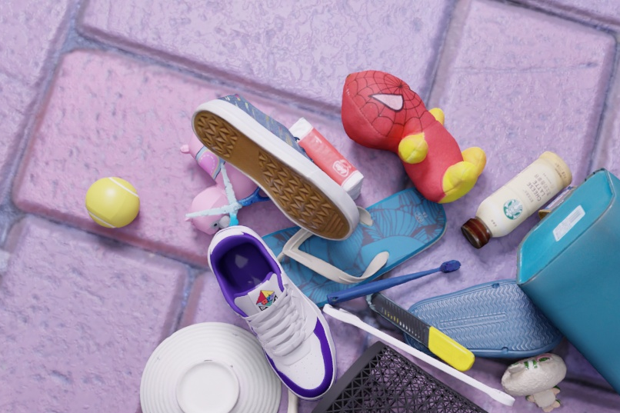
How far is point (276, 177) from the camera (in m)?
0.82
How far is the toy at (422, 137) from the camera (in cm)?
92.3
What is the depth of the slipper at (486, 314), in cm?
93.5
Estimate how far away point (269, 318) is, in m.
0.80
